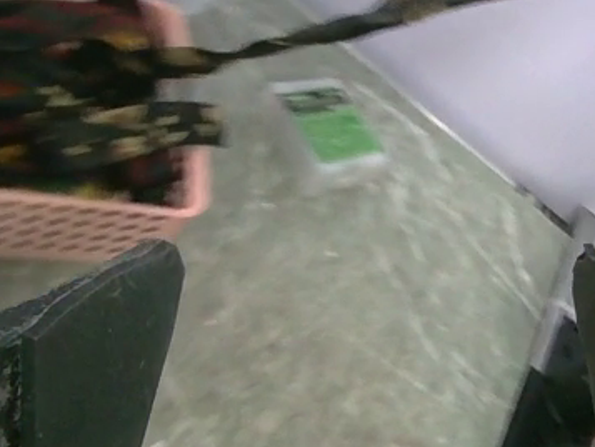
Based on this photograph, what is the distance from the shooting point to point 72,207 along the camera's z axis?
47.0cm

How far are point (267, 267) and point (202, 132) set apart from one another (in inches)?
5.32

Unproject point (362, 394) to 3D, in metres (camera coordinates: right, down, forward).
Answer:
(0.053, 0.133, 0.575)

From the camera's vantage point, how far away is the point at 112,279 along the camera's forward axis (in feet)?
0.403

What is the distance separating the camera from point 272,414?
535 millimetres

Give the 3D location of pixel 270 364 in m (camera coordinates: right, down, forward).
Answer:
(-0.018, 0.105, 0.556)

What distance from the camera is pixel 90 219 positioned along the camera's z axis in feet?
1.590

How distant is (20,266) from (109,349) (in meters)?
0.427

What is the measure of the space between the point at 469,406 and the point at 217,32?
0.436 m

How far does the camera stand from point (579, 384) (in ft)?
2.012

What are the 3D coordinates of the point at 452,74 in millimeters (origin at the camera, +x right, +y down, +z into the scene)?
(185, -177, 830)

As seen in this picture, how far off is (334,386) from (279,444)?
6.7cm

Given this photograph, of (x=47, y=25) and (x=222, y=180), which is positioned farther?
(x=222, y=180)

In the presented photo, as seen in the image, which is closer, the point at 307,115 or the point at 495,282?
the point at 307,115

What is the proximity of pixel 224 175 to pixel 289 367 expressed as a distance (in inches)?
7.01

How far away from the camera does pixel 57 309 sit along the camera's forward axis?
108 millimetres

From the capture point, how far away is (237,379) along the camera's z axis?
0.539 m

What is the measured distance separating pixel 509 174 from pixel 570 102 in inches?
5.00

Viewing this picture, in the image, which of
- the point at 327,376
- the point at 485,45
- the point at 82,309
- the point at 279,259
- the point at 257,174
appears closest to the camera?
the point at 82,309

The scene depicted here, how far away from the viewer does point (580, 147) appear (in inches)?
31.46

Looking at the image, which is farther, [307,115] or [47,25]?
[307,115]

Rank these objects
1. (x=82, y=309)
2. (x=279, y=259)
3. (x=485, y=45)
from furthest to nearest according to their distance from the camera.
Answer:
(x=485, y=45)
(x=279, y=259)
(x=82, y=309)

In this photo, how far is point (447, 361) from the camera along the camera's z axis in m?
0.630
